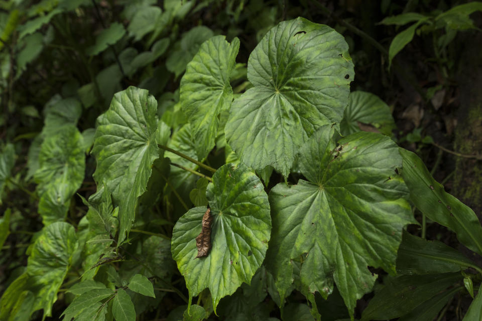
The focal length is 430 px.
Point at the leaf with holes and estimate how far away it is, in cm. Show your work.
Location: (289, 93)
Endpoints: (248, 165), (328, 26)
Size in pixels = sqrt((328 - 248)**2 + (165 - 26)**2) = 160 px
True size ~ 12.6 cm
Distance = focal length * true size / size in pixels = 430 * 12.6 / 160 = 33.9 cm
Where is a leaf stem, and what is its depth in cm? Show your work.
Location: (188, 158)
Endpoints: (157, 144), (215, 171)
Size in pixels = sqrt((215 - 157)**2 + (171 - 144)**2) = 64 px
True size ~ 5.7 cm
Distance = focal length * true size / size in pixels = 430 * 5.7 / 64 = 38.3 cm
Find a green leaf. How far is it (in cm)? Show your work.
Location: (339, 215)
Endpoints: (314, 310), (371, 133)
Size in pixels = sqrt((371 - 314)**2 + (310 - 133)**2) = 186 px
True size ~ 13.1 cm
Distance = focal length * true size / size in pixels = 430 * 13.1 / 186 = 30.3 cm
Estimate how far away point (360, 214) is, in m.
0.294
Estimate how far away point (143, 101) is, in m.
0.393
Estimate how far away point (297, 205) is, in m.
0.320
